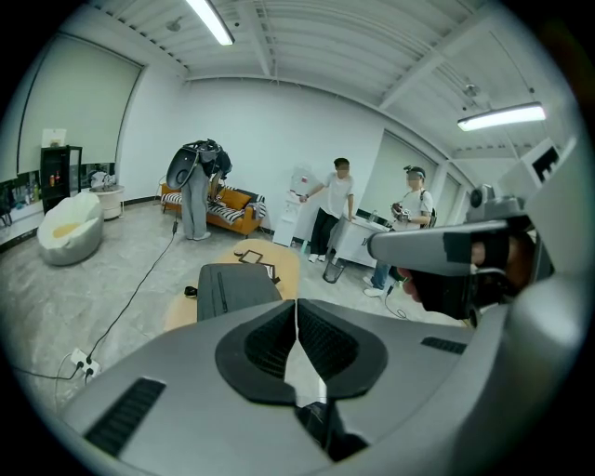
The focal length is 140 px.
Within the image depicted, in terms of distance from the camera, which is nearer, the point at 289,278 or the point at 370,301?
the point at 289,278

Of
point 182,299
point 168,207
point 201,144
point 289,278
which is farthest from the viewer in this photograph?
point 168,207

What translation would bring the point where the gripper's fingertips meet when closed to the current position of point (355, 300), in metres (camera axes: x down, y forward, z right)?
(0.681, 1.282, 0.653)

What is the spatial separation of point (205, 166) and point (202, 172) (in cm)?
6.9

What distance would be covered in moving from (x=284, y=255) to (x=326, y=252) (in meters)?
1.209

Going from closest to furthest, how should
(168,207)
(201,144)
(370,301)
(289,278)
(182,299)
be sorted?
(182,299) < (289,278) < (201,144) < (370,301) < (168,207)

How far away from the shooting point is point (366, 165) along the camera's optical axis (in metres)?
1.938

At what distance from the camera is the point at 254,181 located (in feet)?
6.961

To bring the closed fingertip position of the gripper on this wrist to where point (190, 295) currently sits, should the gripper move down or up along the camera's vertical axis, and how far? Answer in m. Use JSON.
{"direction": "down", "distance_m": 0.179}

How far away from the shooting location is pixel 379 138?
178.9 cm

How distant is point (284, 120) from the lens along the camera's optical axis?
71.05 inches

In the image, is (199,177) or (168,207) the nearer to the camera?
(199,177)

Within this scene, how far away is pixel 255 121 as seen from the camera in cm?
181.5

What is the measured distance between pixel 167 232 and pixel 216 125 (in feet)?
6.158

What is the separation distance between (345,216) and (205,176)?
6.222 feet

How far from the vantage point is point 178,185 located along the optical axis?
3.566 feet

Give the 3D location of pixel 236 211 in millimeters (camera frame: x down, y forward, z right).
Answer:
(-314, 1831, -810)

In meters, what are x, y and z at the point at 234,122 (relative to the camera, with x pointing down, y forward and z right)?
(-1.824, 1.814, -0.986)

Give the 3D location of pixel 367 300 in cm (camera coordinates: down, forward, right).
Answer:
(77.2, 143.2, 83.5)

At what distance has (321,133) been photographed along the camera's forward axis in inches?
72.60

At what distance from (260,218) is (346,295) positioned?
5.316 ft

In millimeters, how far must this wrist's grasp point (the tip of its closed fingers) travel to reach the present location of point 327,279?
1599

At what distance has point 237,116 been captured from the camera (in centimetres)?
178.3

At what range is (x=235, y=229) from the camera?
174.6 cm

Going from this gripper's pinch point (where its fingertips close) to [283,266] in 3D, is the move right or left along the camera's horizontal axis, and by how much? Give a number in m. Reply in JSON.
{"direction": "left", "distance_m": 0.088}

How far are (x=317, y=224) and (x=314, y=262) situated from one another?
0.555m
